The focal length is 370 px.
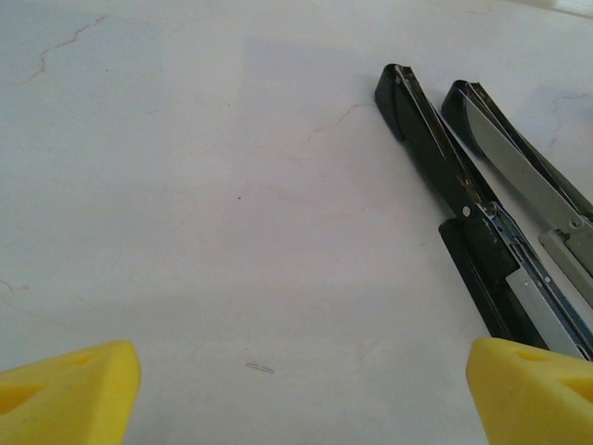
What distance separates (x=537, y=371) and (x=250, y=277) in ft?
0.436

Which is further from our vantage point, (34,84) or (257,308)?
(34,84)

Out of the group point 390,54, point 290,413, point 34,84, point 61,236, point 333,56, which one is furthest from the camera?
point 390,54

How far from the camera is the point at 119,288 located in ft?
0.546

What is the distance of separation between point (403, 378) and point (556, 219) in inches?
6.14

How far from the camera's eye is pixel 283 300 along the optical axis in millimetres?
180

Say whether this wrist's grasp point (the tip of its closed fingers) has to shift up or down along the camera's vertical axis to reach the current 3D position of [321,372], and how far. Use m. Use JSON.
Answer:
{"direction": "down", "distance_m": 0.033}

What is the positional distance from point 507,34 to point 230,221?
0.446 m

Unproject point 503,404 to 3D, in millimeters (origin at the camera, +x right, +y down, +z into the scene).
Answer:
(45, 40, 79)

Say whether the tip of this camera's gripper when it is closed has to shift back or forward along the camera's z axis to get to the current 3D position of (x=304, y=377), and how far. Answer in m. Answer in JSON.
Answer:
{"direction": "forward", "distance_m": 0.068}

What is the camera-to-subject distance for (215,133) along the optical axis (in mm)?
237

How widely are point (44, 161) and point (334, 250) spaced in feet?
0.542

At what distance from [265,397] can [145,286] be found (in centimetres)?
7.4

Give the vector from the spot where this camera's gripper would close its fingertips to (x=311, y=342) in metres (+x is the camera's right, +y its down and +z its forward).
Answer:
(0.005, 0.022, 0.078)

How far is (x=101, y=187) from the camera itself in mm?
195

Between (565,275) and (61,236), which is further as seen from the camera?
(565,275)

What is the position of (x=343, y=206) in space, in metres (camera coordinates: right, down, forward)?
(0.028, -0.010, 0.224)

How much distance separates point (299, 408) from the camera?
154 mm

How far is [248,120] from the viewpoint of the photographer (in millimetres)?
250

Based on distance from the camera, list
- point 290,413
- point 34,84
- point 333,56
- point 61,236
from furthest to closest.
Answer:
point 333,56 → point 34,84 → point 61,236 → point 290,413

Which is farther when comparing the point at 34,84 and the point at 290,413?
the point at 34,84

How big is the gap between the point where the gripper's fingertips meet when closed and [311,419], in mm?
76

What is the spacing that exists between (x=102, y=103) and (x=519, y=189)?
0.287m

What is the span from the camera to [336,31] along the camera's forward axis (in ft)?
1.153

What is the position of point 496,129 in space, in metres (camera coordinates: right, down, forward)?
(0.146, -0.068, 0.266)

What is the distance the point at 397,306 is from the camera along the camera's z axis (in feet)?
0.632

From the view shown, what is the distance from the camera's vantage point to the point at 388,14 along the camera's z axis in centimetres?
40.2
